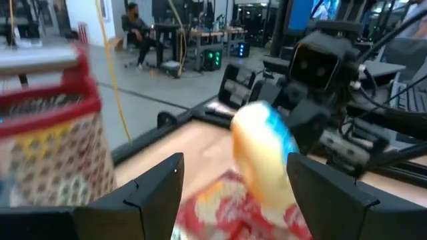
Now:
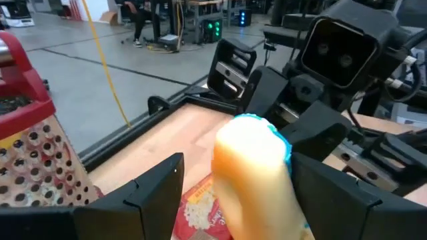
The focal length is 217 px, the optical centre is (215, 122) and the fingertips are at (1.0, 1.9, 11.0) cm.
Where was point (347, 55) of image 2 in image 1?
[320, 68]
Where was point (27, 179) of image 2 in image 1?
[62, 169]
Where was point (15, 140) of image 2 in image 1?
[63, 131]
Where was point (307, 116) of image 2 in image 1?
[298, 108]
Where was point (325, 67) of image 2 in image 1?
[307, 78]
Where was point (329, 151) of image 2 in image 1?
[318, 137]
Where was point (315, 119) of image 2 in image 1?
[303, 110]
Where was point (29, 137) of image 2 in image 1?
[74, 130]
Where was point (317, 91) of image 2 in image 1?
[303, 93]
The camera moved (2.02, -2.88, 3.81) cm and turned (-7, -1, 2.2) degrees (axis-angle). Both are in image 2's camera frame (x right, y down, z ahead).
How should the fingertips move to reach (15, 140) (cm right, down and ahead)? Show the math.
In image 1: (63, 131)
Lens distortion: small
Corrected for the turn = (63, 131) rotated by (7, 1, -2.2) degrees = (68, 110)
Parallax in x = 68 − 15 = 53 px
Pixels from centre = 68 − 215 = -147 px
Depth = (focal length × move right − pixels from centre × move ahead) / parallax = (217 × 2.02 − (-147) × 3.81) / 53 = (438.34 − (-560.07)) / 53 = 998.41 / 53 = 18.8 cm
Right of the camera ≈ -17.6 cm
Down from the camera ≈ 1.6 cm
From the fingertips = (right, down, depth) − fingertips = (-17.6, 1.6, 18.8) − (1.0, 1.9, 11.0) = (-18.6, -0.3, 7.8) cm
Between the fingers? no
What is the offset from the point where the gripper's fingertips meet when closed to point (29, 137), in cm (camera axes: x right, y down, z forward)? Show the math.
In image 1: (74, 130)
Lens distortion: small
Corrected for the turn = (74, 130) rotated by (7, 1, -2.2) degrees = (79, 109)
Parallax in x = 79 − 29 = 50 px
Pixels from centre = 79 − 215 = -136 px
Depth = (focal length × move right − pixels from centre × move ahead) / parallax = (217 × 2.02 − (-136) × 3.81) / 50 = (438.34 − (-518.16)) / 50 = 956.5 / 50 = 19.1 cm
Right of the camera ≈ -16.6 cm
Down from the camera ≈ 1.4 cm
From the fingertips = (right, down, depth) − fingertips = (-16.6, 1.4, 19.1) − (1.0, 1.9, 11.0) = (-17.6, -0.5, 8.1) cm
Between the fingers? no
